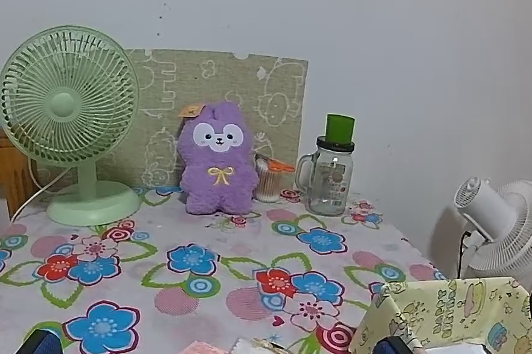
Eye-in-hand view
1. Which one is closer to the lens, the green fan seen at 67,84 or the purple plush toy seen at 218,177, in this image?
The nearer one is the green fan.
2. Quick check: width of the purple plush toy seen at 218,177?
Roughly 12.4 cm.
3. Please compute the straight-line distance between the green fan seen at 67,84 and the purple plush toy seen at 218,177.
Roughly 29.7 cm.
